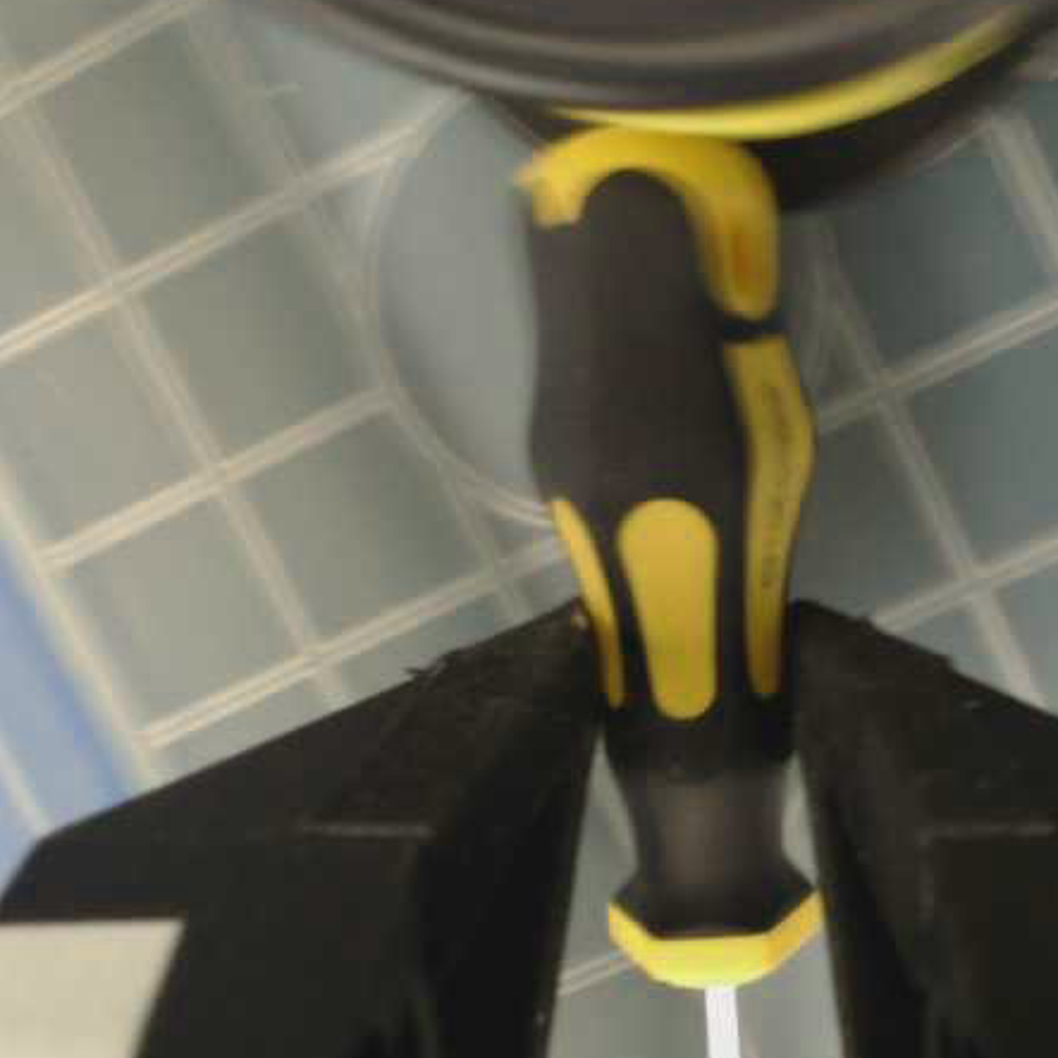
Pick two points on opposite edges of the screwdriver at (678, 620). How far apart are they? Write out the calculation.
Real size ≈ 7.5 cm
Edges: (661, 134), (691, 986)
Size in pixels = √((691 - 661)² + (986 - 134)²) = 853 px
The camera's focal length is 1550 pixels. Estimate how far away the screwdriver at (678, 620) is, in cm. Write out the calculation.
Depth = focal length × real size / size in pixels = 1550 × 7.5 / 853 = 13.6 cm
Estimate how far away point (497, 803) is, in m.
0.10
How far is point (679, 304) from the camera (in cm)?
12.6
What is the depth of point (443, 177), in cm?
18.5
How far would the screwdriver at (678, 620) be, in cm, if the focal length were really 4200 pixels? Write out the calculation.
Depth = focal length × real size / size in pixels = 4200 × 7.5 / 853 = 36.9 cm
